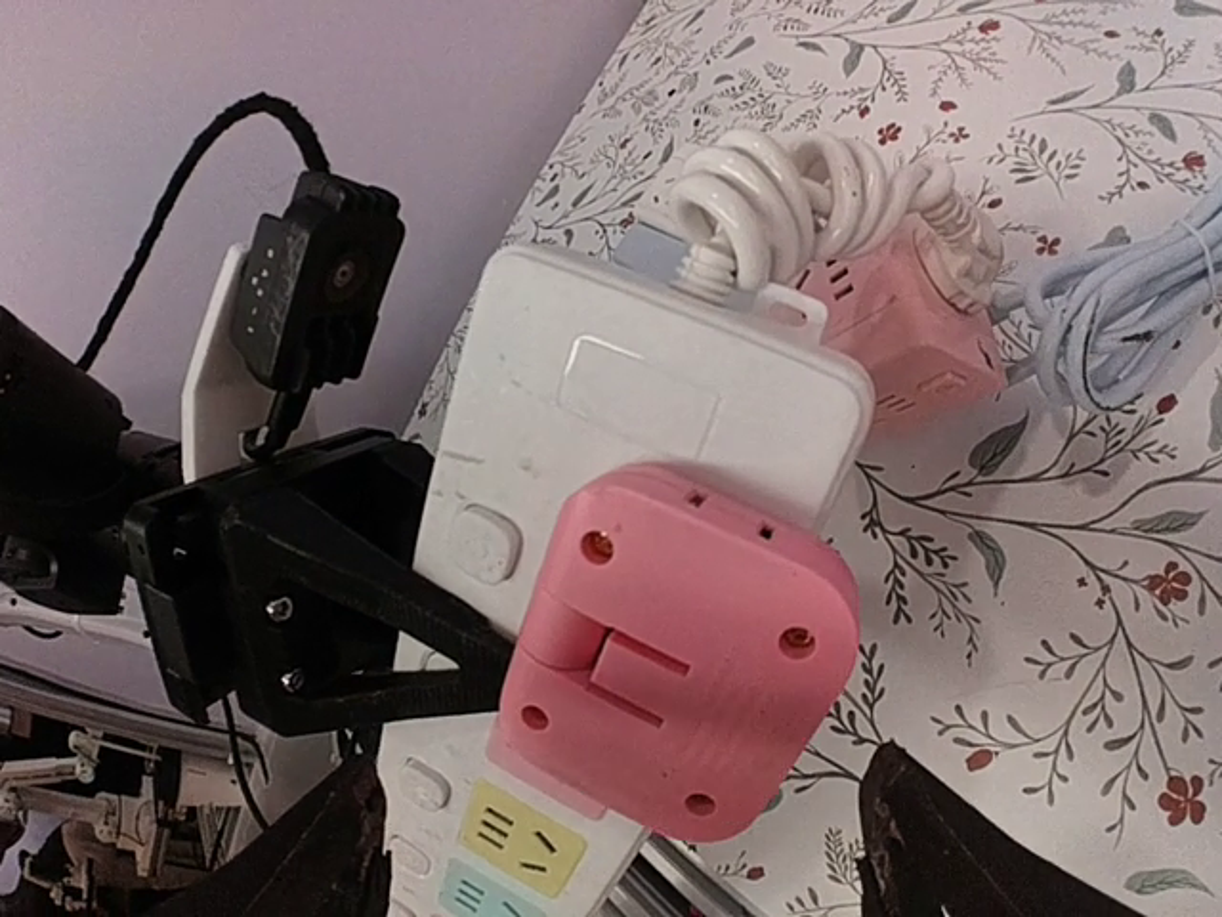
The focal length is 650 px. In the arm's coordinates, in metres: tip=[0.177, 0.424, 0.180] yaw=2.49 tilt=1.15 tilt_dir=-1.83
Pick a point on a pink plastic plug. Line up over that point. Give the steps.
Pink plastic plug: at (684, 654)
Where the gripper would land: (692, 793)
Error right in the image ≈ 0.009 m
Error up in the image ≈ 0.022 m
Image right, in the arm's axes = (cos(yaw), sin(yaw)) = (cos(2.49), sin(2.49)) = (-0.795, 0.606)
Image up, in the arm's axes = (-sin(yaw), cos(yaw)) = (-0.606, -0.795)
Move = error right × image right + error up × image up = 0.009 × (-0.795, 0.606) + 0.022 × (-0.606, -0.795) = (-0.020, -0.012) m
Goal = tip + move = (0.177, 0.424) + (-0.020, -0.012) = (0.157, 0.412) m
Length of the move = √((-0.020)² + (-0.012)²) = 0.023 m
Lined up to begin with (within 0.02 m)? 0.023 ≥ 0.02, so no
